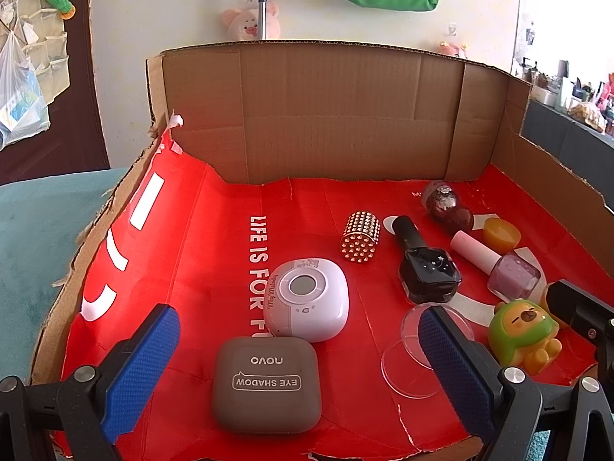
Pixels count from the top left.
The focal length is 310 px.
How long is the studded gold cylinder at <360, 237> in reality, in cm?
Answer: ~3.8 centimetres
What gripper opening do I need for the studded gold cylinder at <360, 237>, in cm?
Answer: ~2.4 centimetres
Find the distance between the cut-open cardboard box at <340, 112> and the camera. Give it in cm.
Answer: ~27.0 centimetres
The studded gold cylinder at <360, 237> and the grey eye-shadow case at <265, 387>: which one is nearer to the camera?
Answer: The grey eye-shadow case
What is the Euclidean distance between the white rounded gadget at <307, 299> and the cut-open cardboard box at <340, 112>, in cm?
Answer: ~18.4 centimetres
